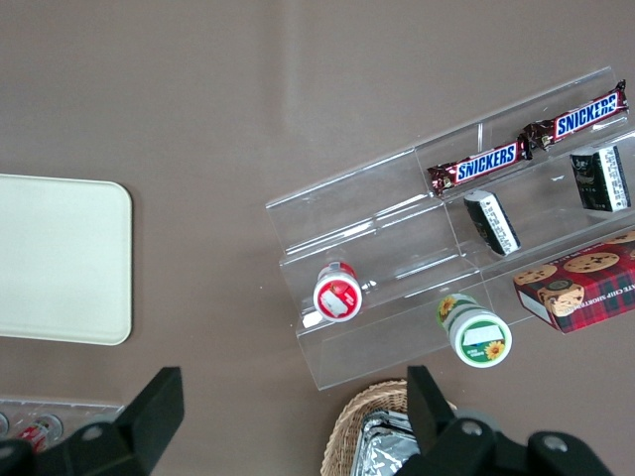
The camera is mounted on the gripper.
Query: Estimate the distance between the camera and the surface at 321,148. (Unit: meters) Number only.
Result: 0.566
Query: Find the distance between the surface at 140,188 and the camera. (Unit: meters) Number only.
Result: 0.589
Query: i need the depth for the surface at 195,222
(Unit: meters) Number only.
Result: 0.590
Query: What is the depth value of the surface at 296,386? (Unit: meters) Number only.
Result: 0.619
Query: Of the surface at 206,54 and the surface at 486,229, which sits deeper in the scene?
Result: surface at 206,54
Query: distance camera the surface at 156,392
(Unit: meters) Number only.
Result: 0.123
